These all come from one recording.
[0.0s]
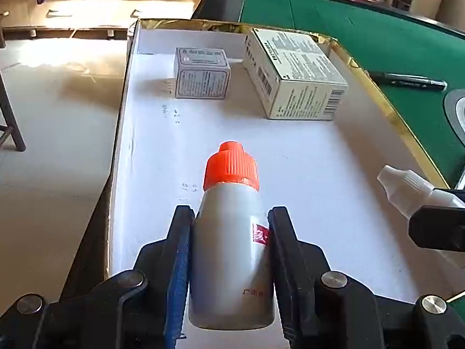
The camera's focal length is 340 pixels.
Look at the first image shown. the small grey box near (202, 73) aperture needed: 0.047 meters
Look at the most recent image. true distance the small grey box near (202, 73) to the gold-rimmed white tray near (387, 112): 0.170 meters
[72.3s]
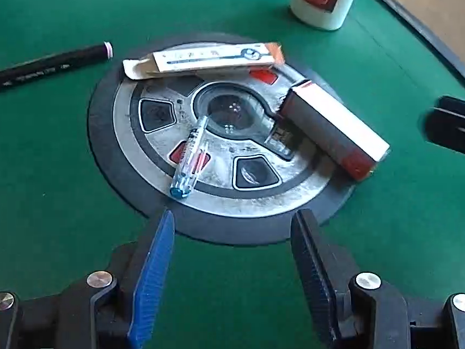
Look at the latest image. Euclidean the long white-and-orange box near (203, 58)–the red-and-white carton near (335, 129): 0.128 meters
